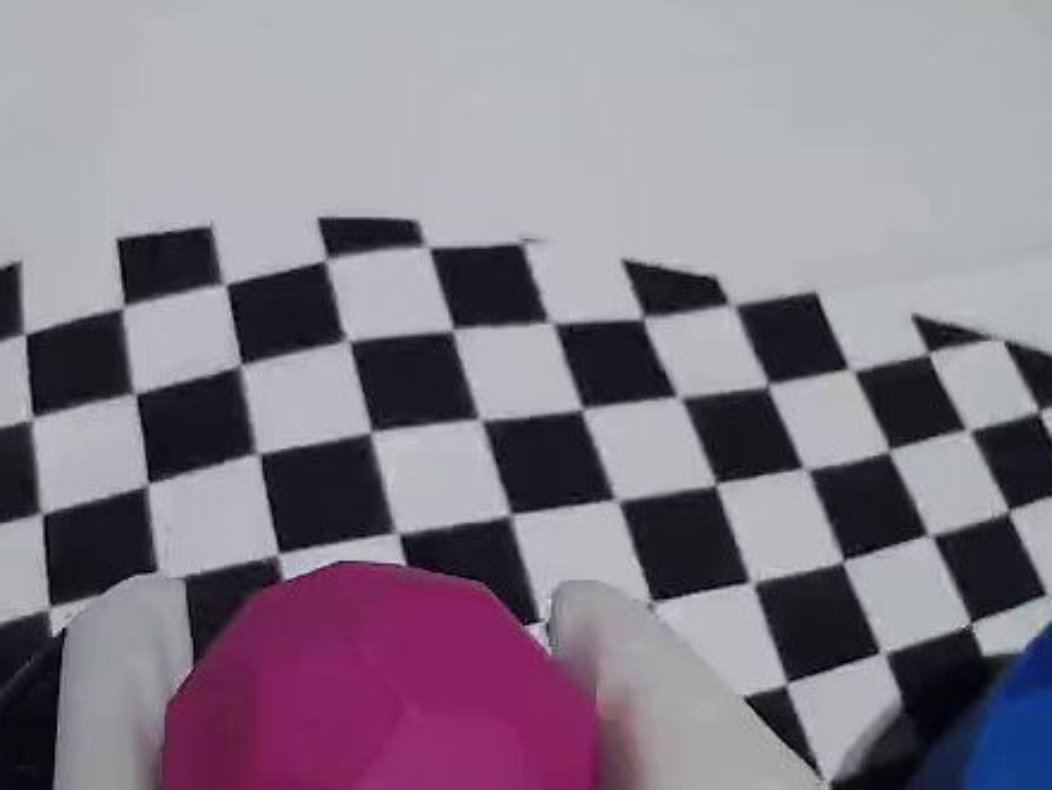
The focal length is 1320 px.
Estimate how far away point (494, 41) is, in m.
0.303
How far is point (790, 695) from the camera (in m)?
0.211
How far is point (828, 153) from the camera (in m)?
0.290
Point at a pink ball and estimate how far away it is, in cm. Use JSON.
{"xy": [378, 788], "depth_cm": 8.2}
